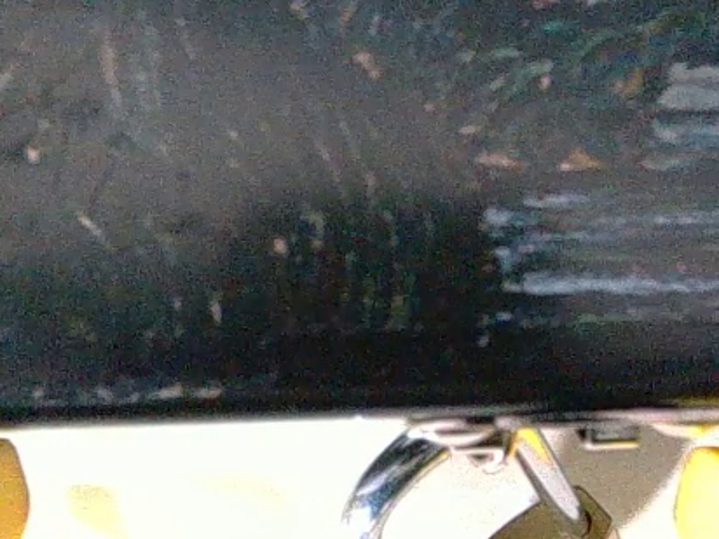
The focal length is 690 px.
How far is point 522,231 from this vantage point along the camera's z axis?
40 millimetres

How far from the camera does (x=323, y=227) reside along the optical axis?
40 millimetres

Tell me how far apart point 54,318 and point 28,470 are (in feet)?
0.313

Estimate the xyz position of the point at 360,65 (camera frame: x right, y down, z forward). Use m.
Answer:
(0.000, -0.012, 0.040)

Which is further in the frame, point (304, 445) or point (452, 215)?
point (304, 445)

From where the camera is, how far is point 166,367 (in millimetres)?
38

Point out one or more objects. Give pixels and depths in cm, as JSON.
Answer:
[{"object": "dark painted box", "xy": [321, 102], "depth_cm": 3.8}]

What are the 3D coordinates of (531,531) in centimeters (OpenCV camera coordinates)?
(2.4, 3.7, 10.0)

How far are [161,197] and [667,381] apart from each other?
0.031 metres

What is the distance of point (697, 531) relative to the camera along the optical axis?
9.3 cm

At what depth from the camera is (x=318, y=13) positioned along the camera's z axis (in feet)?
0.129

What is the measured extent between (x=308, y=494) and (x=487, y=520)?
0.032m

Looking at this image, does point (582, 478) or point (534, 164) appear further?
point (582, 478)

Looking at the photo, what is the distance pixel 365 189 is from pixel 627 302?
0.017m

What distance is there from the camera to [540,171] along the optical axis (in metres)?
0.040

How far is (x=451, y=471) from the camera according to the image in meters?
0.123

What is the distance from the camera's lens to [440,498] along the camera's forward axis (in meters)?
0.123

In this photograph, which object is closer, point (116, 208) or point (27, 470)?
point (116, 208)
